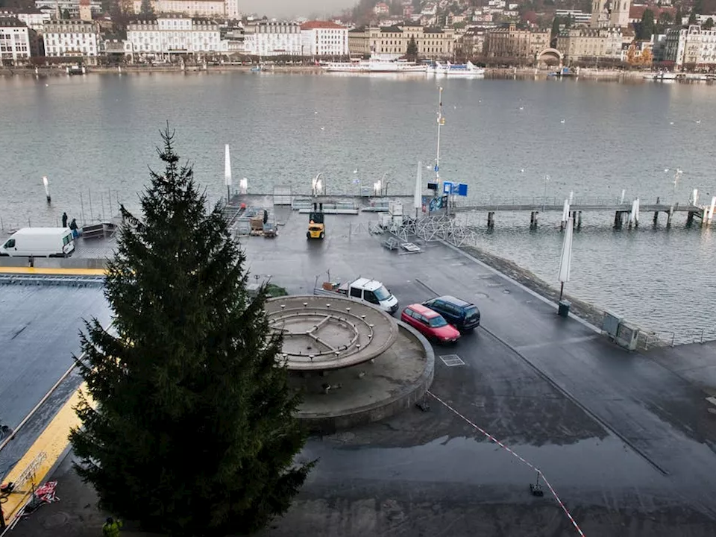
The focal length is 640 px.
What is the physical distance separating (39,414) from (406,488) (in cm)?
992

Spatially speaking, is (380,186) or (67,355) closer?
(67,355)

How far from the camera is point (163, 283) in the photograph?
1040 centimetres

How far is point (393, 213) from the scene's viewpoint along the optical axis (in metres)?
38.6

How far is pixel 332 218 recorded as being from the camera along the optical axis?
40.2 m

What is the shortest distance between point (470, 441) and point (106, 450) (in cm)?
949

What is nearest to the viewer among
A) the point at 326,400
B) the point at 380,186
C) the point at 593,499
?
the point at 593,499

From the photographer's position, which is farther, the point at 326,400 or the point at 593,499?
the point at 326,400

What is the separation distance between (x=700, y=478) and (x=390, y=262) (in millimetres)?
18318

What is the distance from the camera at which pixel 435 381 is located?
2009 centimetres

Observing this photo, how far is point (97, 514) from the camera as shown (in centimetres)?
1345

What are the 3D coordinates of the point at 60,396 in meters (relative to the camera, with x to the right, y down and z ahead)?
(-8.34, 3.59, 17.65)

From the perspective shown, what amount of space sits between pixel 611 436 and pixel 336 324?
9013 mm

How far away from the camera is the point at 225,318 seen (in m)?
11.1

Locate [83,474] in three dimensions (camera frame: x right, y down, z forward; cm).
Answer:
(-509, 381, 1165)

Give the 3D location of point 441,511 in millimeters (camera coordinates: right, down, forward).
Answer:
(1862, 5410, 14294)

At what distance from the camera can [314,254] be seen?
3298 cm

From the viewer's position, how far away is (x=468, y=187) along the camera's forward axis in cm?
6410

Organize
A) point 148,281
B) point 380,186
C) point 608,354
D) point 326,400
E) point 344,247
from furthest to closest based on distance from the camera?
point 380,186 > point 344,247 > point 608,354 > point 326,400 > point 148,281

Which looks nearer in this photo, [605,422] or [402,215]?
[605,422]

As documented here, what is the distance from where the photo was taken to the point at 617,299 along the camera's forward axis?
121 ft

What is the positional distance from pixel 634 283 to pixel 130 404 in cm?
3560

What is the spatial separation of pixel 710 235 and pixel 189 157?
5558cm
